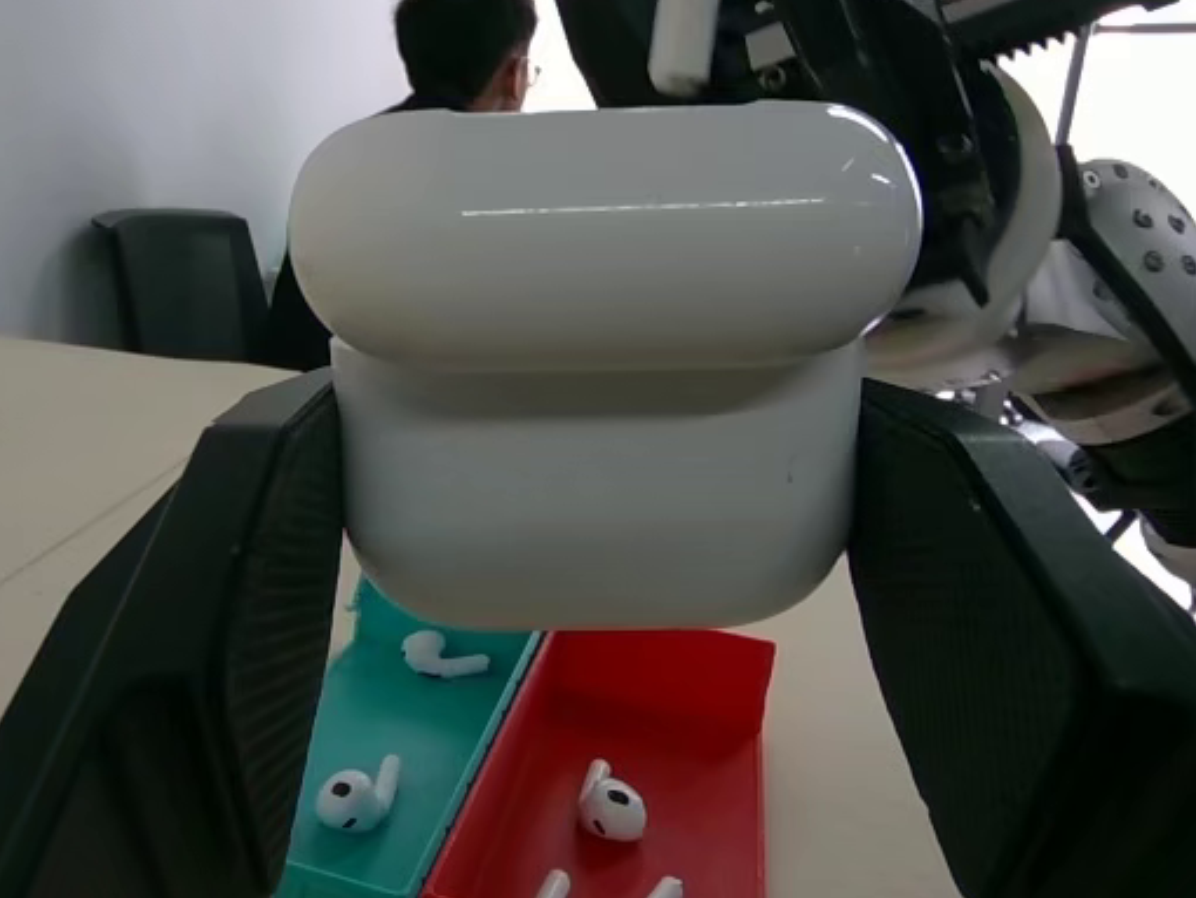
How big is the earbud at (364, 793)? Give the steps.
Actual size ≈ 2.2 cm
Edges: (320, 793), (395, 793)
Size in the image = 395 - 320 = 75 px
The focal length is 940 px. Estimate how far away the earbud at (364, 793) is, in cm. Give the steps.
Depth = focal length * actual size / size in the image = 940 * 2.2 / 75 = 27.6 cm
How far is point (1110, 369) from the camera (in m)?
0.248
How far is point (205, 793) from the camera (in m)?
0.063
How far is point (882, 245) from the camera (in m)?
0.075
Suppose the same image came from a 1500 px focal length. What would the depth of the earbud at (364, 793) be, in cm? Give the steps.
Depth = focal length * actual size / size in the image = 1500 * 2.2 / 75 = 44.0 cm
